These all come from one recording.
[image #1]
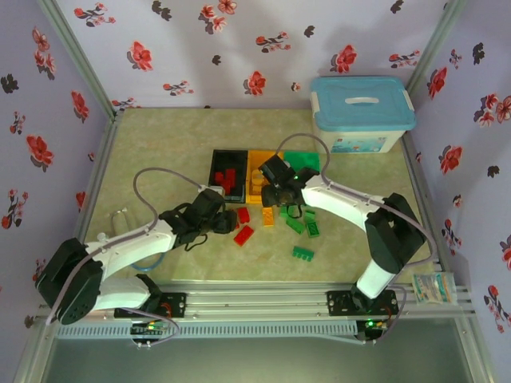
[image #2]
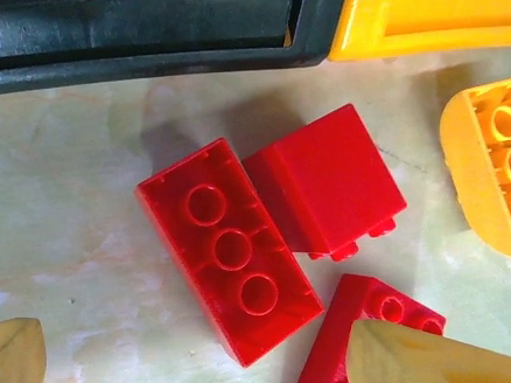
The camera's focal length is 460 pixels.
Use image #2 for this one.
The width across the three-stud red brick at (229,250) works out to 3.3 cm.
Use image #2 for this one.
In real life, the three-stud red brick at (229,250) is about 6.3 cm long.
